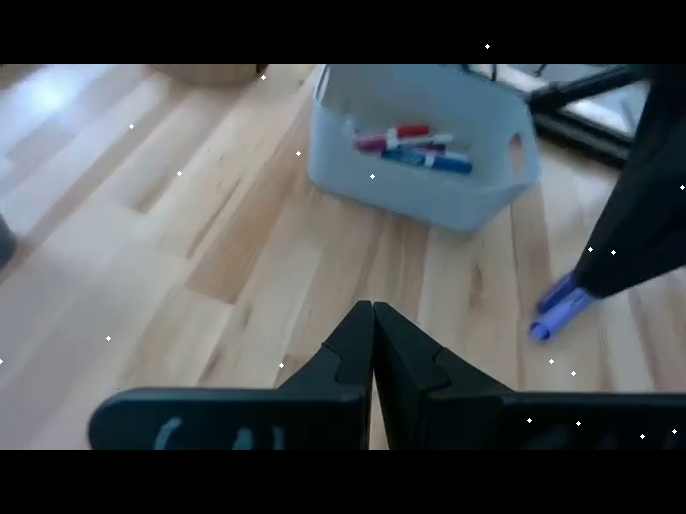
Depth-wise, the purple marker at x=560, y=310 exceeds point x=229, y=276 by 4.4 centimetres.
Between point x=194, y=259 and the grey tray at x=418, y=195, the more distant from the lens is the grey tray at x=418, y=195.
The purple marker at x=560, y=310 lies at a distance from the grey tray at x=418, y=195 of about 15.7 centimetres.
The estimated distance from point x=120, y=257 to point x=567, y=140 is 53.7 centimetres.
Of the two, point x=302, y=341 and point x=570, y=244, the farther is point x=570, y=244.
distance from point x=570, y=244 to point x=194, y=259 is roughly 36.9 centimetres
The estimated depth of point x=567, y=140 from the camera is 46.8 centimetres.
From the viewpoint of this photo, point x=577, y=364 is 28.8 centimetres away.
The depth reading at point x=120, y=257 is 23.9 centimetres.
